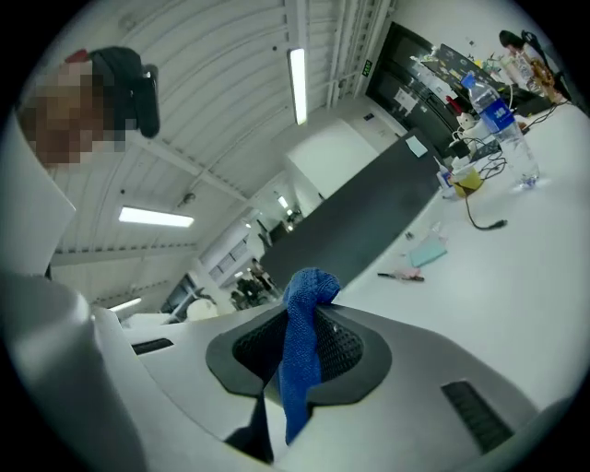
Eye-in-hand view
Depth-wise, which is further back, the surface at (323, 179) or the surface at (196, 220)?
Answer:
The surface at (196, 220)
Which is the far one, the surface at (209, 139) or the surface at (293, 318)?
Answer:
The surface at (209, 139)
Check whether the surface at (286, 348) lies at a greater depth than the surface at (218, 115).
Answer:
No
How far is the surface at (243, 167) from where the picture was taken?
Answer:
2.53 metres
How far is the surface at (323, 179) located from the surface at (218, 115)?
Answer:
1.86 metres
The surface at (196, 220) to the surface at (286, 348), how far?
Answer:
3.53 metres
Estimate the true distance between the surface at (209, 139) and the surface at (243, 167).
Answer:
1.01 metres
